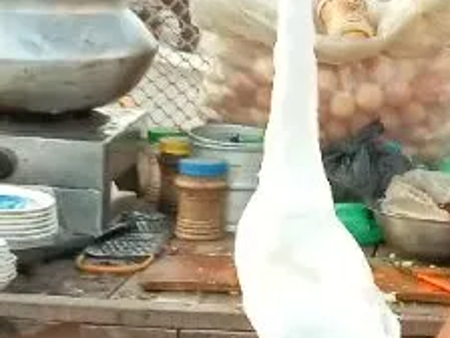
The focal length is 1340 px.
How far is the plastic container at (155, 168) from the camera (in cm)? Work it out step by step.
Edges: (162, 130), (152, 205)
True size ≈ 16.3 cm
Apparent size = √((162 − 152)² + (205 − 130)²) = 76 px
Depth = focal length × true size ÷ apparent size = 1340 × 16.3 ÷ 76 = 287.4 cm
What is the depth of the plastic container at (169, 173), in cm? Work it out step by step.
Edges: (174, 136), (171, 213)
True size ≈ 16.1 cm
Apparent size = √((174 − 171)² + (213 − 136)²) = 77 px
Depth = focal length × true size ÷ apparent size = 1340 × 16.1 ÷ 77 = 280.2 cm
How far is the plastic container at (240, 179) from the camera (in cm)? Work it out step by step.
Edges: (229, 125), (229, 234)
True size ≈ 21.3 cm
Apparent size = 234 − 125 = 109 px
Depth = focal length × true size ÷ apparent size = 1340 × 21.3 ÷ 109 = 261.9 cm
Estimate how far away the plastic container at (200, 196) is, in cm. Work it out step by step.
Edges: (200, 158), (199, 244)
True size ≈ 16.8 cm
Apparent size = √((200 − 199)² + (244 − 158)²) = 86 px
Depth = focal length × true size ÷ apparent size = 1340 × 16.8 ÷ 86 = 261.8 cm
